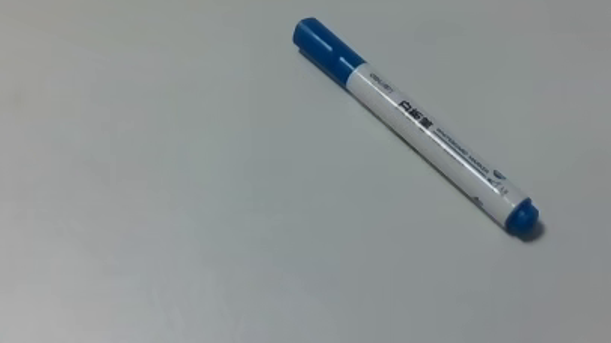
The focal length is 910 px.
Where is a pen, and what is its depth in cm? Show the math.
Location: (438, 145)
Edge pixels: (300, 24), (532, 227)
Size in pixels = sqrt((532 - 300)**2 + (227 - 24)**2) = 308 px
Real size ~ 13.7 cm
Distance = focal length * real size / size in pixels = 910 * 13.7 / 308 = 40.5 cm
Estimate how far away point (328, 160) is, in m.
0.39
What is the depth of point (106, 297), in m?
0.35
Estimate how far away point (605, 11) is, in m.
0.44
